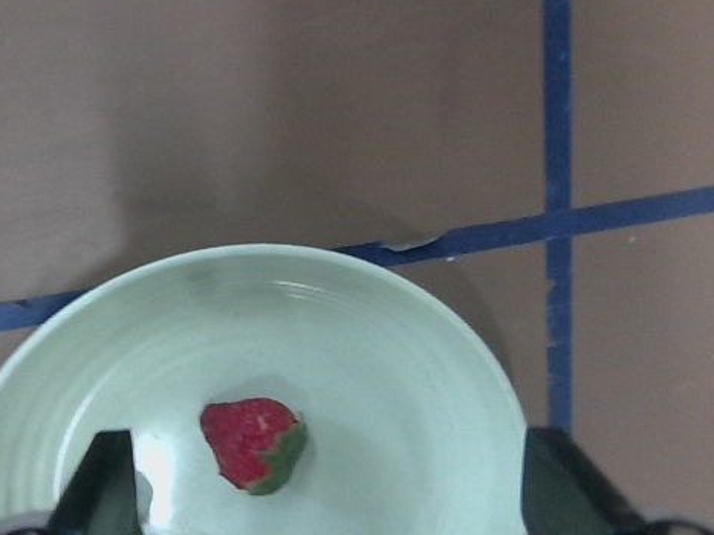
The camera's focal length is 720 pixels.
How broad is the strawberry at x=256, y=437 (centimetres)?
Maybe 3.0 cm.

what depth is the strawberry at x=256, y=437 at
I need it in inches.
It's about 9.0 in away.

